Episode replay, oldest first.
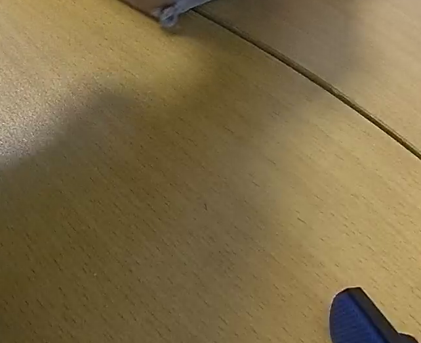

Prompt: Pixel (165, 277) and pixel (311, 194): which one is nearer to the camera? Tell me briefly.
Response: Pixel (165, 277) sits closer.

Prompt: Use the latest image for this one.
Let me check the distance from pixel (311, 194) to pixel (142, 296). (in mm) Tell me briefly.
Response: Close to 71 mm.

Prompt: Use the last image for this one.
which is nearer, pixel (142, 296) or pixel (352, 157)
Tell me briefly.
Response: Pixel (142, 296) is in front.

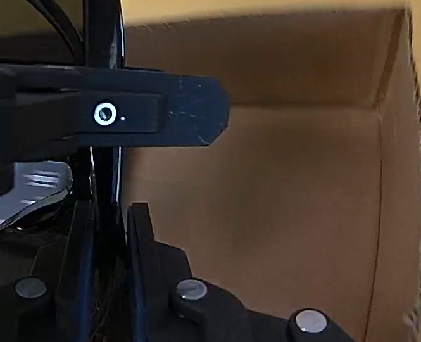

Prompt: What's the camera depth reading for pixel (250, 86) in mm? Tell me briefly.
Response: That's 229 mm.

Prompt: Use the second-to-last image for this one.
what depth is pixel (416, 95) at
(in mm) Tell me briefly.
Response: Roughly 189 mm from the viewpoint.

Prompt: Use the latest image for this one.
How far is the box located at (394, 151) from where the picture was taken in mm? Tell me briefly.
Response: Roughly 187 mm.

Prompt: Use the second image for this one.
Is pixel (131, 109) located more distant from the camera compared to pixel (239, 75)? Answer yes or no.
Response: No.

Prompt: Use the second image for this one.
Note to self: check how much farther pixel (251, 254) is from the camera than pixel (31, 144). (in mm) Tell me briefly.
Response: About 149 mm.

